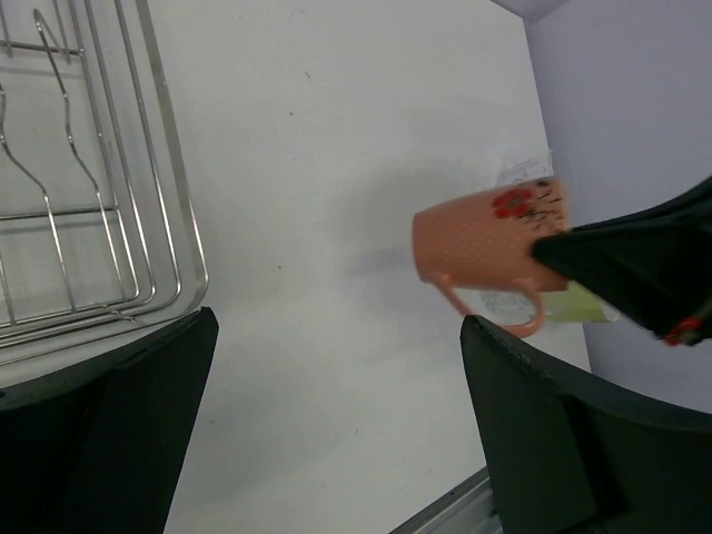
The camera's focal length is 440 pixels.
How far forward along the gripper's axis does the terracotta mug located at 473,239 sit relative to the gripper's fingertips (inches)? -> 5 in
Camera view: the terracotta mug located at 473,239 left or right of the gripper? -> right
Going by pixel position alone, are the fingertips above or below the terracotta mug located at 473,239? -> below
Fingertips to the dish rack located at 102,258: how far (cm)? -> 24 cm
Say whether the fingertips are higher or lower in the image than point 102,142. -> lower
